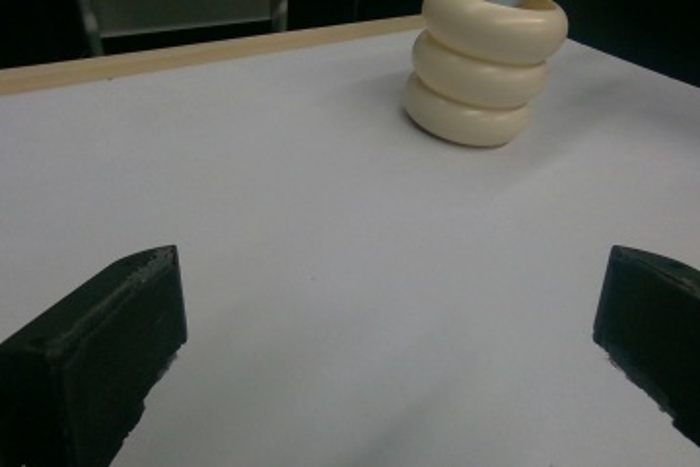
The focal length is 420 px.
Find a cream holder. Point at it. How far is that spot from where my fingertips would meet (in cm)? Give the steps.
Where the fingertips would meet: pixel (387, 261), depth ≈ 11.4 cm
Cream holder: pixel (485, 43), depth ≈ 27.5 cm
Ahead = object depth − fingertip depth = 27.5 − 11.4 = 16.1 cm
Right of the fingertips ≈ 7.7 cm
Down from the fingertips ≈ -13.2 cm
Total distance = √(ahead² + right² + down²) = √(16.1² + 7.7² + (-13.2)²) = 22.2 cm
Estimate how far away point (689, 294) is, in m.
0.068
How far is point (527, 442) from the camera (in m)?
0.166
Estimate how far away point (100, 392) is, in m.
0.060
